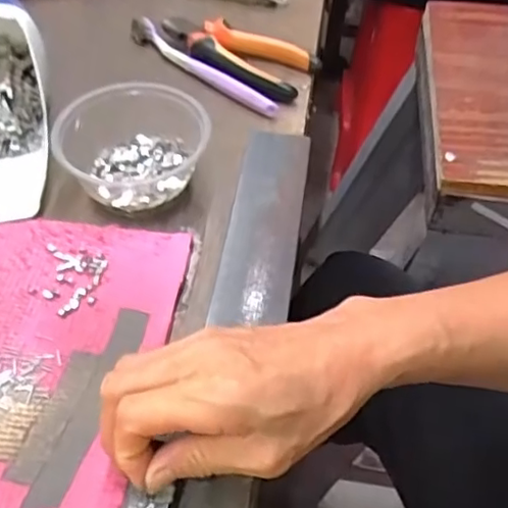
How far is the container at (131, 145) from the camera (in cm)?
45.9
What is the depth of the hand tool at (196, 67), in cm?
55.9
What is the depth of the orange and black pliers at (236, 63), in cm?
56.2
